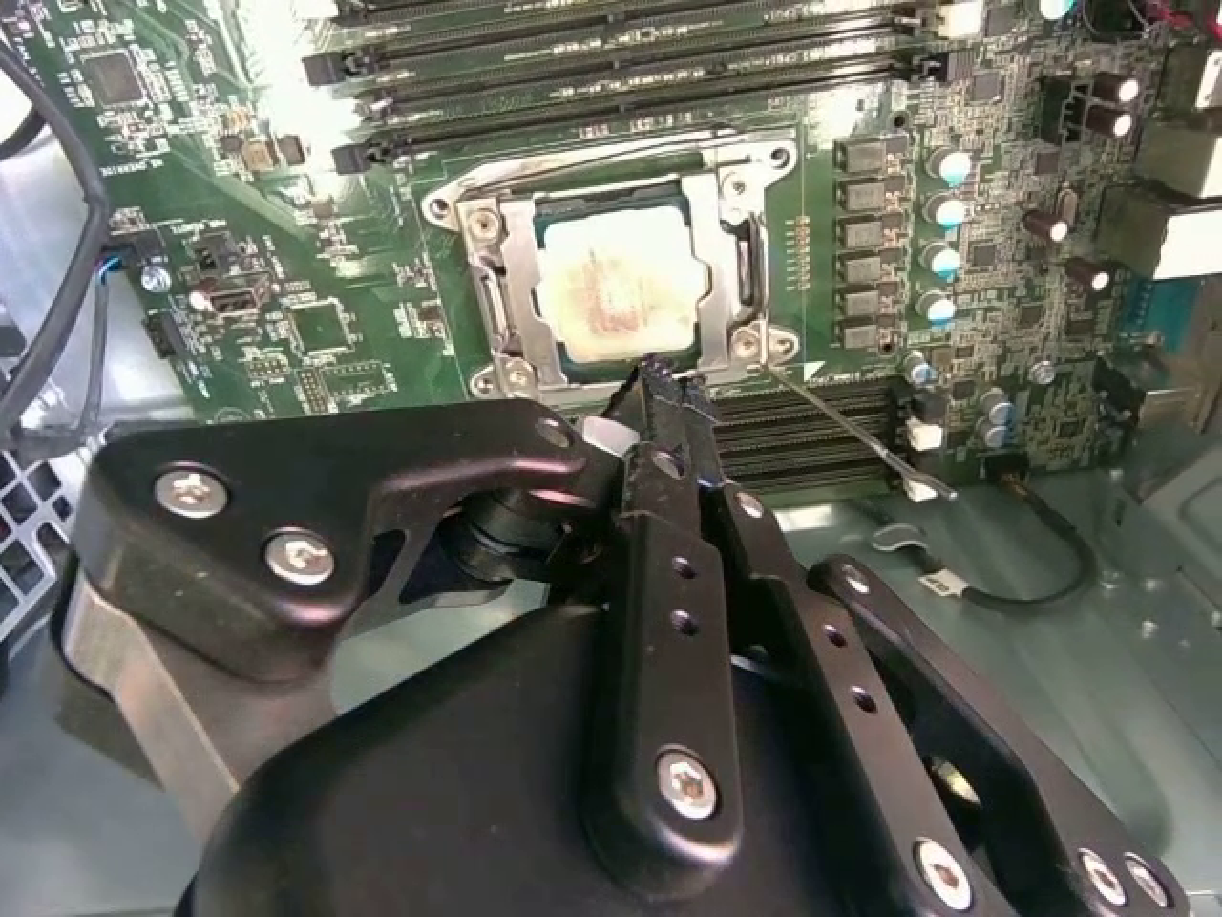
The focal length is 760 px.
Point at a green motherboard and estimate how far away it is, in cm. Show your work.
Location: (384, 201)
Endpoints: (117, 244), (1096, 244)
Size in pixels = 1096 - 117 = 979 px
Actual size: about 28.0 cm
Distance from the camera = focal length * actual size / size in pixels = 760 * 28.0 / 979 = 21.7 cm
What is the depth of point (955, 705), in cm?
9.7
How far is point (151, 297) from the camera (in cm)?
22.3
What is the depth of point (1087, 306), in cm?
22.7
